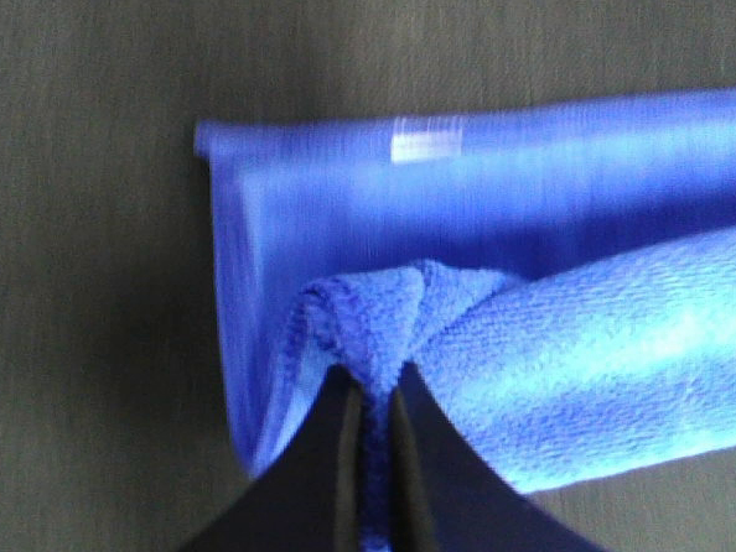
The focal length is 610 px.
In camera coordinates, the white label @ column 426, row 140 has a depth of 18.7 centimeters.
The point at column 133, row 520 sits 17.8 centimeters from the camera.
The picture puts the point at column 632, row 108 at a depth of 20.5 centimeters.
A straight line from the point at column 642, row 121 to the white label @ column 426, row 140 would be 7.6 centimeters long.
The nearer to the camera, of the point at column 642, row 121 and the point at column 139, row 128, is the point at column 139, row 128.
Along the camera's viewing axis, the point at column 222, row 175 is 17.1 centimeters out.
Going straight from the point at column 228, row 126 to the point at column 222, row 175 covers 1.4 centimeters.
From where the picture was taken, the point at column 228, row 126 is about 17.3 centimeters away.
